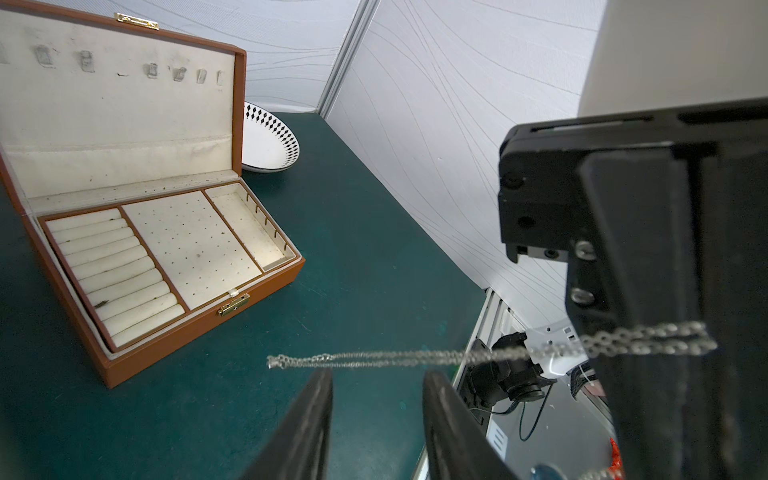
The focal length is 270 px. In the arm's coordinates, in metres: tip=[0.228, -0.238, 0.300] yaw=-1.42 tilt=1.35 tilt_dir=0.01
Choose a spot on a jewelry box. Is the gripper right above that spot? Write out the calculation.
Jewelry box: pixel (199, 317)
Going straight down, the gripper lands: below the picture
Error right in the picture: about -0.084 m
Error up in the picture: about 0.121 m
Picture right, in the arm's axes = (cos(yaw), sin(yaw)) = (cos(-1.42), sin(-1.42)) = (0.150, -0.989)
Picture up, in the arm's axes = (-sin(yaw), cos(yaw)) = (0.989, 0.150)
Move = error right * picture right + error up * picture up = -0.084 * (0.150, -0.989) + 0.121 * (0.989, 0.150) = (0.107, 0.101) m
New position = tip + move = (0.228, -0.238) + (0.107, 0.101) = (0.335, -0.137) m
Length of the move = sqrt(0.107^2 + 0.101^2) = 0.147 m
Lined up (within 0.02 m)? 0.147 >= 0.02, so no
